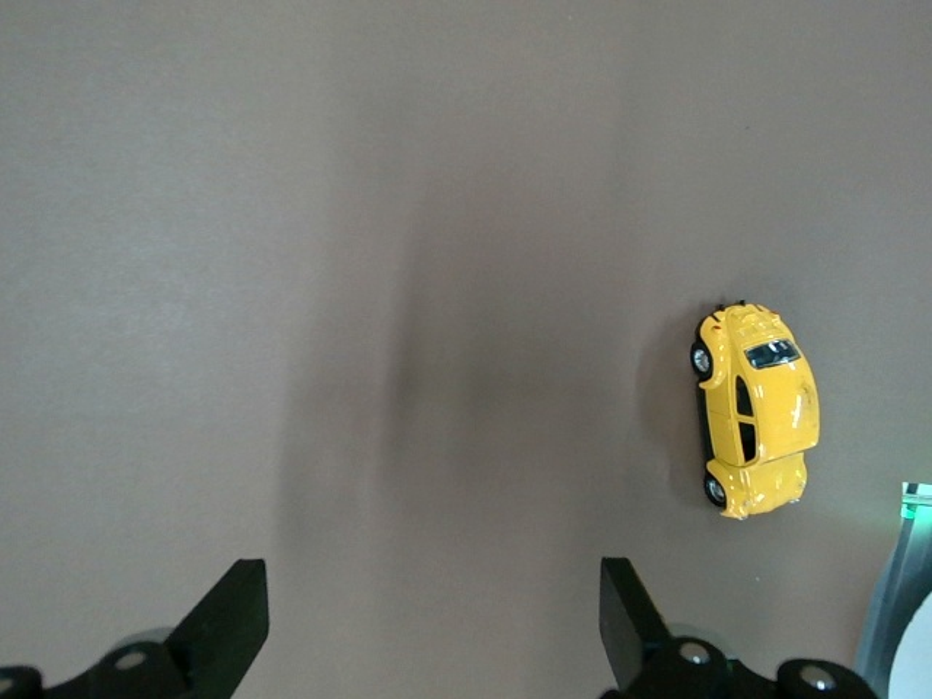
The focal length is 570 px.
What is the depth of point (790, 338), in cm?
26.1
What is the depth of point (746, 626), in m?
0.313
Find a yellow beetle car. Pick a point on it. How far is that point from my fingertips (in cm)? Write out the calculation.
Where the fingertips would meet: at (435, 569), depth ≈ 16.4 cm
Yellow beetle car: at (759, 399), depth ≈ 24.8 cm
Forward = object depth − fingertip depth = 24.8 − 16.4 = 8.4 cm
Right of the fingertips ≈ 13.8 cm
Down from the fingertips ≈ -4.3 cm
Distance = √(forward² + right² + down²) = √(8.4² + 13.8² + (-4.3)²) = 16.7 cm
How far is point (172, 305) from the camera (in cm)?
21.5
